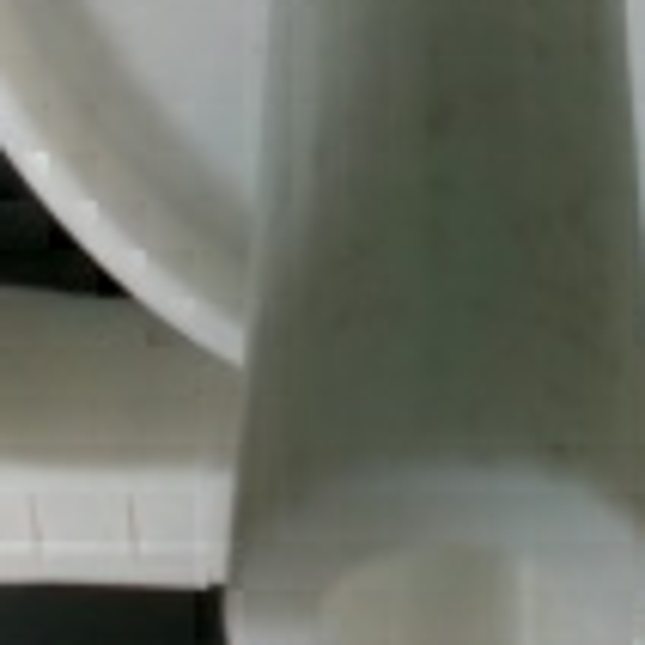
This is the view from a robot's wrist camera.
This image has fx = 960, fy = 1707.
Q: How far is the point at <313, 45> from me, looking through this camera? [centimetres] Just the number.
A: 9.5
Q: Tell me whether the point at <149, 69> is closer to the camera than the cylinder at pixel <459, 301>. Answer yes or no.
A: no
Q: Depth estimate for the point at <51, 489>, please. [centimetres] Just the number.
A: 21.2
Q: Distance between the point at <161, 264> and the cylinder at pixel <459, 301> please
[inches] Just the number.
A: 5.1
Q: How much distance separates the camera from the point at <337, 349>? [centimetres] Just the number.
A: 8.1
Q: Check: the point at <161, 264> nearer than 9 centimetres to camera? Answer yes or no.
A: no
